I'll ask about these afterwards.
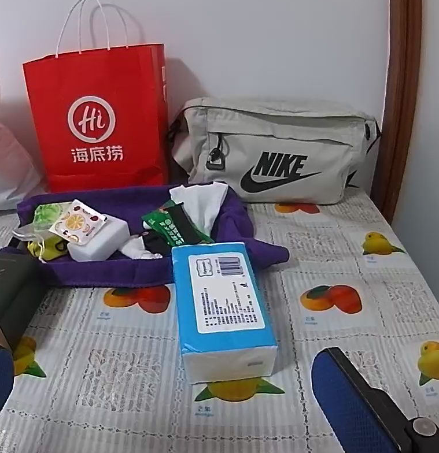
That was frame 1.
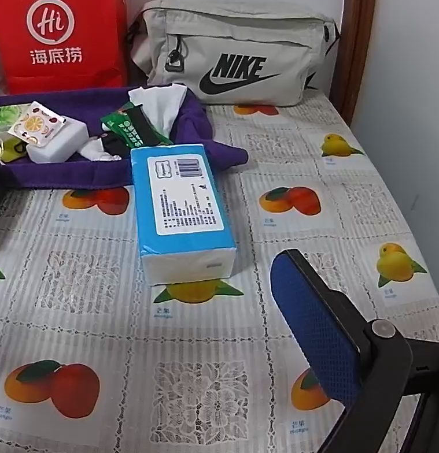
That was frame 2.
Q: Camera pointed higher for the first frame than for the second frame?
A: Yes
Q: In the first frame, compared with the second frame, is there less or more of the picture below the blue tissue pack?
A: Less
